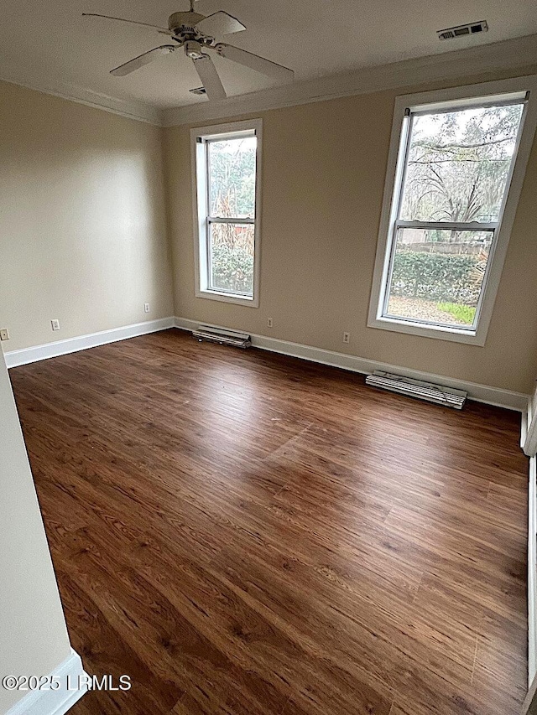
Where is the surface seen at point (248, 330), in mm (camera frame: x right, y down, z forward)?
(-251, -342, 4609)

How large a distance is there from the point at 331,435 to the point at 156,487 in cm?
129

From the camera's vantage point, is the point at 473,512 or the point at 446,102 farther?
the point at 446,102

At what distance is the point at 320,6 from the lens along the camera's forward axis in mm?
2184

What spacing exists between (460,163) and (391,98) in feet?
2.67

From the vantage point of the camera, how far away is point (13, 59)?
308 centimetres

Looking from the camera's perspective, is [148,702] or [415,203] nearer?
[148,702]

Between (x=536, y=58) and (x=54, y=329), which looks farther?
(x=54, y=329)

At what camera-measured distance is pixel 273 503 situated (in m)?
2.01

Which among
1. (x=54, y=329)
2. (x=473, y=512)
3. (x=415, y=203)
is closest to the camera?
(x=473, y=512)

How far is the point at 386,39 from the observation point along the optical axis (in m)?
2.57

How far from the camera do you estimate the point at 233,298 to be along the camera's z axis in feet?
15.2

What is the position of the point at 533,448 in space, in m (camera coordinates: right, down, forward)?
(1.79, 0.62, 2.45)

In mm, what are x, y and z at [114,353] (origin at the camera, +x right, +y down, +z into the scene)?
(-1794, -49, 4219)

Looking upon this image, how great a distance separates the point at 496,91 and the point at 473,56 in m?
0.31

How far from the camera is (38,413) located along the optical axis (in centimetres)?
284

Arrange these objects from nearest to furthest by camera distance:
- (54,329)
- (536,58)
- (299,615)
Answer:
(299,615), (536,58), (54,329)

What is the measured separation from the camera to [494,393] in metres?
3.18

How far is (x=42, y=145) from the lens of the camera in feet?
11.6

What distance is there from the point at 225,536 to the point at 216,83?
2.83 metres

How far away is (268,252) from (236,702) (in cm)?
377

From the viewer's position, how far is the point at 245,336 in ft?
15.0

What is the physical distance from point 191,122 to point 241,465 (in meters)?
4.08
